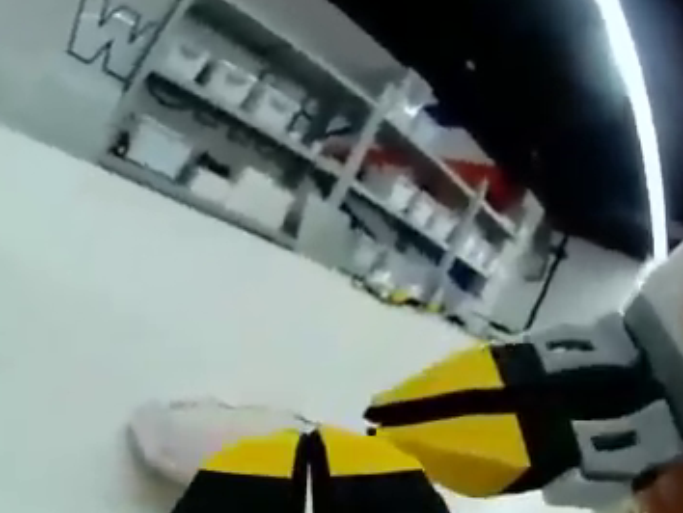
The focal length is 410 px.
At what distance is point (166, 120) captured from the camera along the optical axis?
2.566 m

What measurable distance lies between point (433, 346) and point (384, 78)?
10.447 feet

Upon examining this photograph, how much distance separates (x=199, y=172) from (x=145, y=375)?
7.860ft

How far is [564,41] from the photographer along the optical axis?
2.497 m

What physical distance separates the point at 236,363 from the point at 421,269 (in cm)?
353.8

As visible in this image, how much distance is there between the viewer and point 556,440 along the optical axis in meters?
0.107

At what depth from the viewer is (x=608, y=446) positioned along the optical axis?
0.108 m

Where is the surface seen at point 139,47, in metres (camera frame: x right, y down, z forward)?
(-1.335, -1.422, 2.263)

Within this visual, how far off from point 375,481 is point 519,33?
3482mm

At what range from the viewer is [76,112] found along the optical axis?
2136 millimetres

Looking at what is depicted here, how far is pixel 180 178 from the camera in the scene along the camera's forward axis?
2.539 metres

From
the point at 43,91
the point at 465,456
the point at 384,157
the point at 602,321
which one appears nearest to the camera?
the point at 465,456

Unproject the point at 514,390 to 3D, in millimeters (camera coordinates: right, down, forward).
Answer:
(59, 45, 124)

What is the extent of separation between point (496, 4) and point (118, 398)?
3.281m

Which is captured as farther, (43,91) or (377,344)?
(43,91)

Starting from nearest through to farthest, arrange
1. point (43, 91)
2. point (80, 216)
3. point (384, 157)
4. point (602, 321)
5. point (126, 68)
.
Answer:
point (602, 321) → point (80, 216) → point (43, 91) → point (126, 68) → point (384, 157)

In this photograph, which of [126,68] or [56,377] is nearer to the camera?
[56,377]

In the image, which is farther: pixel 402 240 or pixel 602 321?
pixel 402 240

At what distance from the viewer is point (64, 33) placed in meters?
1.883

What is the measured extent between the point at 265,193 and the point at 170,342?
247.8cm

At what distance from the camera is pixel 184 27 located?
92.19 inches

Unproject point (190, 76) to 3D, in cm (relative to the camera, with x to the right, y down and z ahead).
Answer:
(-88.5, -107.8, 215.3)

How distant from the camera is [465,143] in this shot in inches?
182.02
